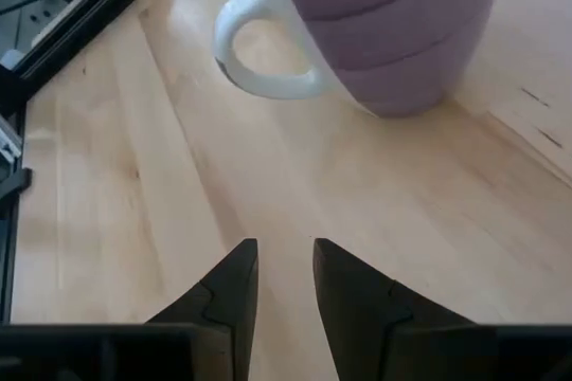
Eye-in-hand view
how much up/down does the arm need to go, in the end effector's frame, to face the white handle located at x=260, y=64 straight on
[a] down by 5.6 centimeters
[b] up by 5.6 centimeters
=> [b]
Still short of the white handle located at x=260, y=64 after the jaws advance 10 centimeters straight ahead?
[a] No
[b] Yes
=> [b]
